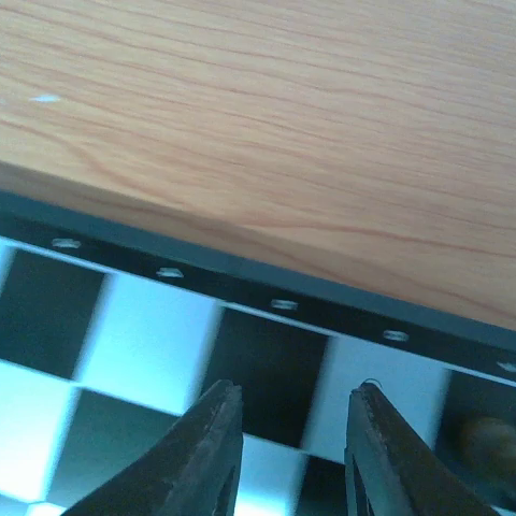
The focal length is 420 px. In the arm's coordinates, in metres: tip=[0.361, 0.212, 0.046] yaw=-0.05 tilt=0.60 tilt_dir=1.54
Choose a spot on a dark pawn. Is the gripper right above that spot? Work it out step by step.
Dark pawn: at (498, 450)
Where the gripper would land: (299, 393)
Gap right in the picture ≈ 0.046 m
Gap up in the picture ≈ -0.010 m
Picture right, in the arm's axes = (cos(yaw), sin(yaw)) = (cos(-0.05), sin(-0.05)) = (0.999, -0.050)
Picture up, in the arm's axes = (-sin(yaw), cos(yaw)) = (0.050, 0.999)
Move = gap right × picture right + gap up × picture up = 0.046 × (0.999, -0.050) + (-0.010) × (0.050, 0.999) = (0.045, -0.012) m
Goal = tip + move = (0.361, 0.212) + (0.045, -0.012) = (0.406, 0.200) m
Length of the move = √(0.045² + (-0.012)²) = 0.047 m
Lined up (within 0.02 m)? 0.047 ≥ 0.02, so no
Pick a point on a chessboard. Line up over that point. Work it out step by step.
Chessboard: at (80, 355)
Where the gripper would land: (299, 393)
Gap right in the picture ≈ -0.062 m
Gap up in the picture ≈ 0.009 m
Picture right, in the arm's axes = (cos(yaw), sin(yaw)) = (cos(-0.05), sin(-0.05)) = (0.999, -0.050)
Picture up, in the arm's axes = (-sin(yaw), cos(yaw)) = (0.050, 0.999)
Move = gap right × picture right + gap up × picture up = -0.062 × (0.999, -0.050) + 0.009 × (0.050, 0.999) = (-0.061, 0.012) m
Goal = tip + move = (0.361, 0.212) + (-0.061, 0.012) = (0.300, 0.224) m
Length of the move = √((-0.061)² + 0.012²) = 0.062 m
Lined up before moving (within 0.02 m)? 0.062 ≥ 0.02, so no
